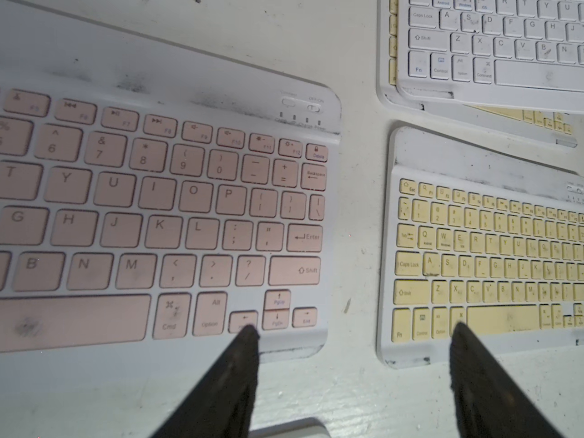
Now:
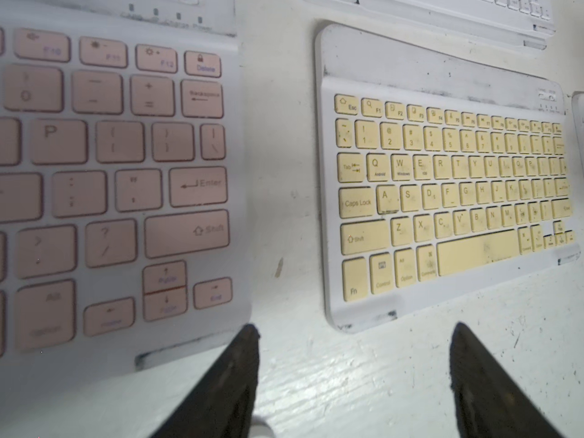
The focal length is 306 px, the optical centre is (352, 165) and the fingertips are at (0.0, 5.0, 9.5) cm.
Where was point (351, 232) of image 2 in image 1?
[402, 287]
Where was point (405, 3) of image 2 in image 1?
[459, 109]
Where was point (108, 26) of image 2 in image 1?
[267, 126]
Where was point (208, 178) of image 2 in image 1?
[311, 233]
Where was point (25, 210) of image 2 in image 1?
[208, 242]
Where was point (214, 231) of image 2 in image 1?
[310, 272]
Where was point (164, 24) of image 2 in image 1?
[298, 125]
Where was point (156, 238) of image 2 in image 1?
[275, 271]
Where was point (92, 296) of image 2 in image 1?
[235, 305]
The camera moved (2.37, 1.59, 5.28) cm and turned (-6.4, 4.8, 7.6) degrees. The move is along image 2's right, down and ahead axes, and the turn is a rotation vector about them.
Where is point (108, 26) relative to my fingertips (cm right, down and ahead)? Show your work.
In image 1: (267, 126)
Lens distortion: small
Corrected for the turn = (267, 126) rotated by (6.4, -4.8, -7.6) degrees = (230, 103)
Shift in x = 230 − 108 = 122 px
Pixels from centre = 230 − 352 = -122 px
Depth = (focal length × move right − pixels from centre × move ahead) / shift = (306 × 2.37 − (-122) × 5.28) / 122 = (725.22 − (-644.16)) / 122 = 1369.38 / 122 = 11.2 cm
Right of the camera ≈ -9.0 cm
Down from the camera ≈ -4.8 cm
Offset = (right, down, depth) − fingertips = (-9.0, -4.8, 11.2) − (0.0, 5.0, 9.5) = (-9.0, -9.8, 1.7) cm
Would the fingertips close on that exact spot? no
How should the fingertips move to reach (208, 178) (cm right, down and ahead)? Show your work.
In image 1: (311, 233)
Lens distortion: small
Corrected for the turn = (311, 233) rotated by (6.4, -4.8, -7.6) degrees = (293, 205)
Shift in x = 293 − 208 = 85 px
Pixels from centre = 293 − 352 = -59 px
Depth = (focal length × move right − pixels from centre × move ahead) / shift = (306 × 2.37 − (-59) × 5.28) / 85 = (725.22 − (-311.52)) / 85 = 1036.74 / 85 = 12.2 cm
Right of the camera = (x − centre x) × depth / focal length = (208 − 352) × 12.2 / 306 = -5.7 cm
Down from the camera = (y − centre y) × depth / focal length = (178 − 165) × 12.2 / 306 = 0.5 cm
Offset = (right, down, depth) − fingertips = (-5.7, 0.5, 12.2) − (0.0, 5.0, 9.5) = (-5.7, -4.5, 2.7) cm
Would the fingertips close on that exact spot? no
